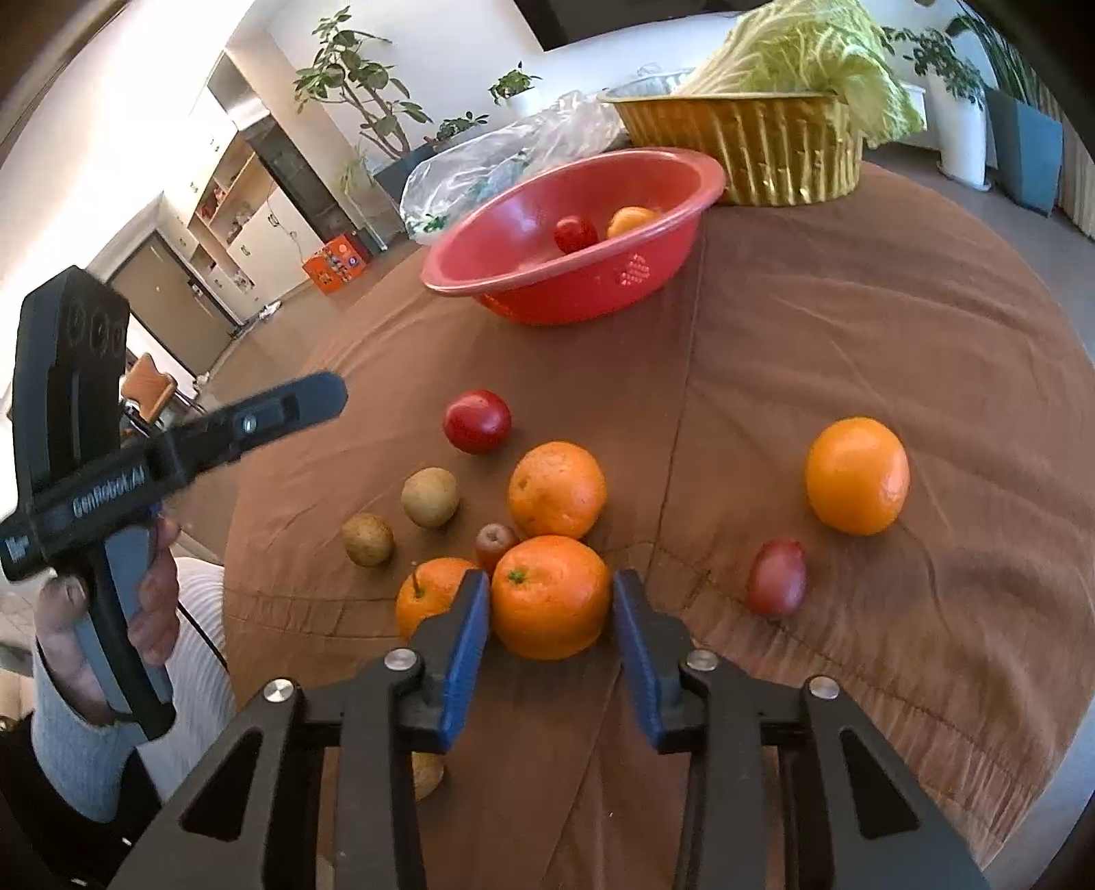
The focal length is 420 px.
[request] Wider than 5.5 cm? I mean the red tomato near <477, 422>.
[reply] no
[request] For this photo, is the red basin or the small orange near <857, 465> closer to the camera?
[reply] the small orange
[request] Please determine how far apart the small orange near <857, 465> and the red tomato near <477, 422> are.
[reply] 15.0 cm
